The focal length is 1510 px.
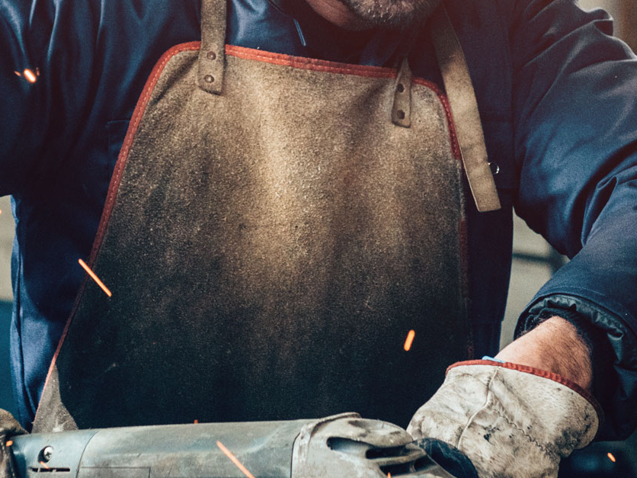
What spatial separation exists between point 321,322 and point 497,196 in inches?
11.9

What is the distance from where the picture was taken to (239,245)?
1.94 metres

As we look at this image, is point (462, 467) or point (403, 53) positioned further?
point (403, 53)

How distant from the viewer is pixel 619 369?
1.73 m

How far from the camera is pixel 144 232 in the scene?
191 centimetres

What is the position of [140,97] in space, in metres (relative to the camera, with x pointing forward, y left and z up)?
(1.92, 0.23, 0.18)

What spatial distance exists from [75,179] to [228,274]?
24 centimetres

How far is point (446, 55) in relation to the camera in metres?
2.05

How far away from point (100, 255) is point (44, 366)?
0.18 meters

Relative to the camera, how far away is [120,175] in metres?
1.91

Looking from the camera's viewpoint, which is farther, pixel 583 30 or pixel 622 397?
pixel 583 30

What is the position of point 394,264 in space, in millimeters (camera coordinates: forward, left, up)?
(1995, -100, -33)

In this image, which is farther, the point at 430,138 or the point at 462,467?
the point at 430,138

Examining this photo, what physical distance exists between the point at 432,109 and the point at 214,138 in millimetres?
301

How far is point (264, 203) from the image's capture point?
6.44 feet

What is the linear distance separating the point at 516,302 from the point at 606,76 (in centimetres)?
342

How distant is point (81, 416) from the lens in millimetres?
1870

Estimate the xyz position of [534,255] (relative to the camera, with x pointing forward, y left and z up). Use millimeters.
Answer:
(5599, -794, -62)

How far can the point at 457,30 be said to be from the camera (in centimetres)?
208

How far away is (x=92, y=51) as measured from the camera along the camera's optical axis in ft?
6.30

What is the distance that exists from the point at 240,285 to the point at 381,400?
0.24m
